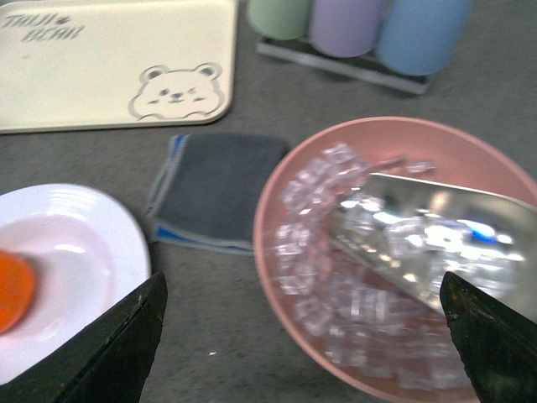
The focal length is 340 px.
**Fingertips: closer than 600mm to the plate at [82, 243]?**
Yep.

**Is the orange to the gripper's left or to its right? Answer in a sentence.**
That's left.

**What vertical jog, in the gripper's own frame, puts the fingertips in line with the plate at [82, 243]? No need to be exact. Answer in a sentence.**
It's 122mm down in the gripper's frame.

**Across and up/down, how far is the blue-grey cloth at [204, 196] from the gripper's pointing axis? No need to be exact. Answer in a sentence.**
It's 74mm to the left and 92mm down.

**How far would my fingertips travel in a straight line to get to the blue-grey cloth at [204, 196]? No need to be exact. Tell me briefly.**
251mm.

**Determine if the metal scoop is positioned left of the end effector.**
Nope.

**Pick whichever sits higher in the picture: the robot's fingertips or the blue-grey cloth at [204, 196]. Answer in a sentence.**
In the picture, the blue-grey cloth at [204, 196] appears higher than the robot's fingertips.

